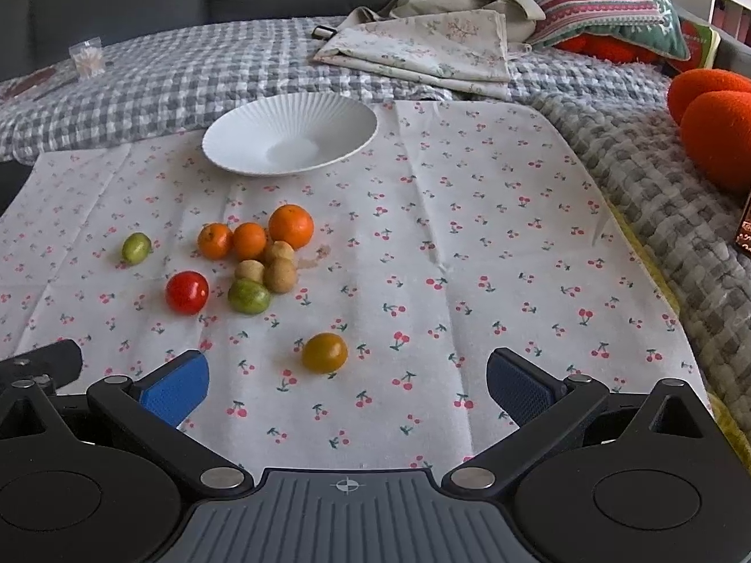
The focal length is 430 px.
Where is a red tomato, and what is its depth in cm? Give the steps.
Position in the image: (187, 289)
Endpoints: (187, 270), (187, 314)
Size in the image = 314 - 270 = 44 px
Physical size: about 3.6 cm
Depth = focal length * physical size / size in the image = 430 * 3.6 / 44 = 35.2 cm
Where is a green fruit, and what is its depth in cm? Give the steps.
Position in the image: (247, 297)
Endpoints: (229, 291), (269, 304)
Size in the image = sqrt((269 - 229)^2 + (304 - 291)^2) = 42 px
Physical size: about 3.4 cm
Depth = focal length * physical size / size in the image = 430 * 3.4 / 42 = 34.8 cm
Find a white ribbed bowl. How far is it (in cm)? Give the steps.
Position in the image: (285, 134)
Endpoints: (204, 150), (376, 117)
Size in the image = sqrt((376 - 204)^2 + (150 - 117)^2) = 175 px
Physical size: about 21.1 cm
Depth = focal length * physical size / size in the image = 430 * 21.1 / 175 = 51.8 cm
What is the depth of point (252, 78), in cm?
60.2
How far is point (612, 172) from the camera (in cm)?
40.8
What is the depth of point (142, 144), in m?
0.58
